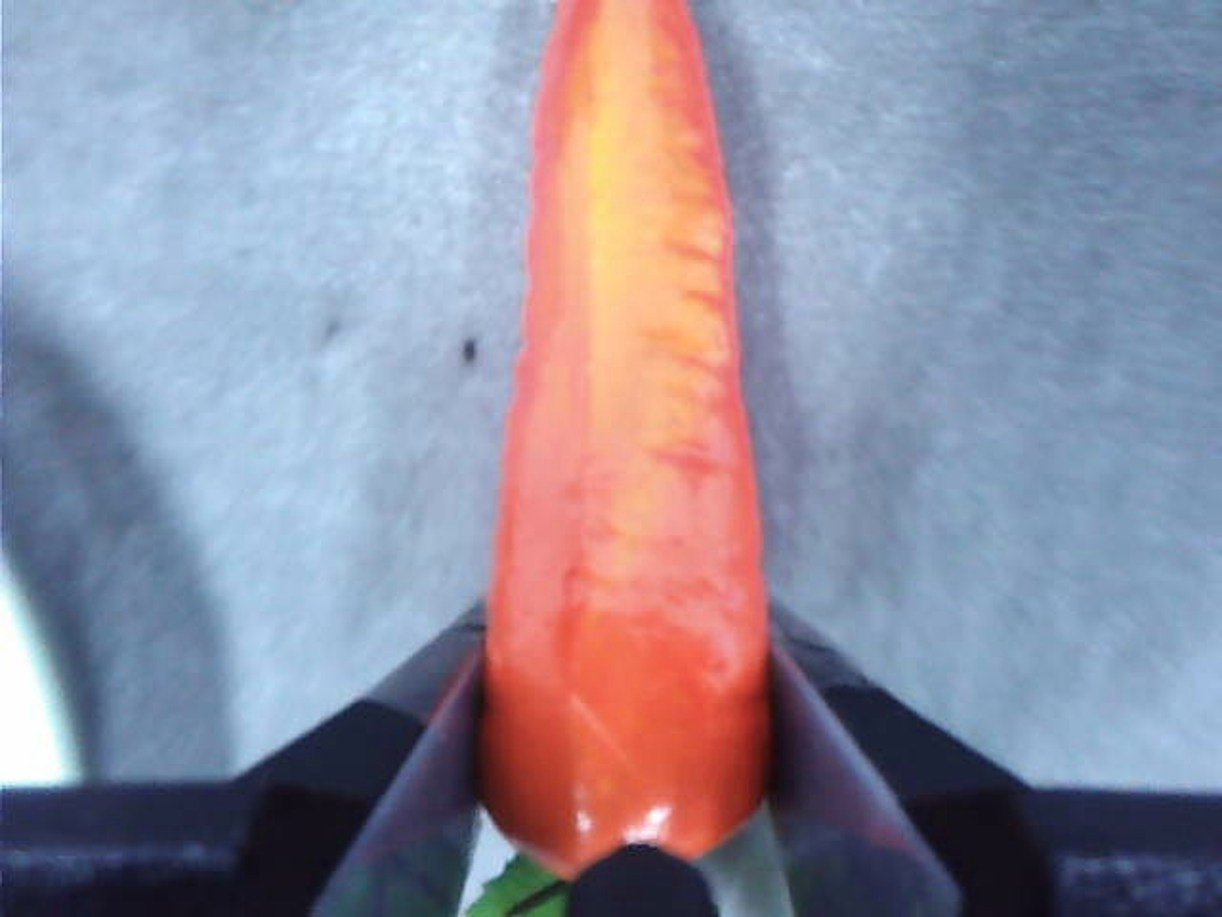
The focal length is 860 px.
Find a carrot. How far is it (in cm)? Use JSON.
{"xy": [625, 499], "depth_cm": 9.7}
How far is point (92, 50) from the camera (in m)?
0.152
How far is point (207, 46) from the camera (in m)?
0.151
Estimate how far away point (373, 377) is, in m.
0.149
